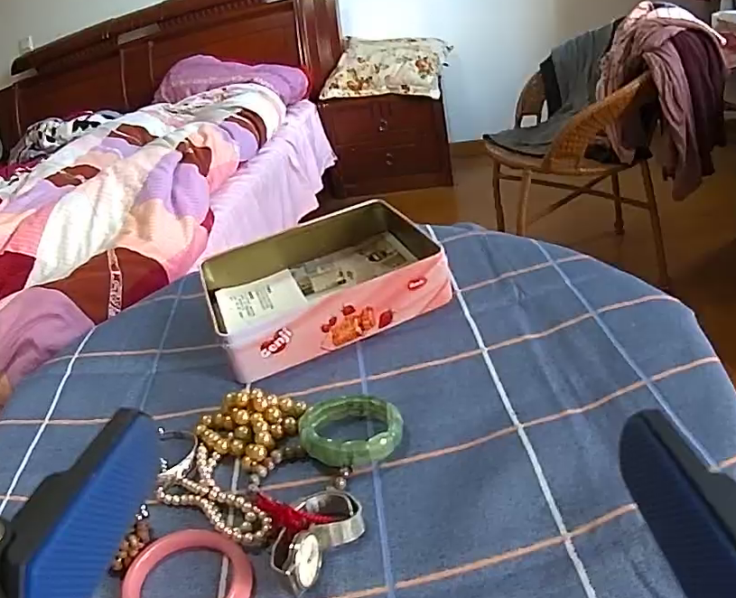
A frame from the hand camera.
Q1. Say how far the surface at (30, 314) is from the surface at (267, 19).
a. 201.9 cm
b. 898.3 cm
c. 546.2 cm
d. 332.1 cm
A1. a.

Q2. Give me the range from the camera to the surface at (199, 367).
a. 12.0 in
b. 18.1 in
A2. b.

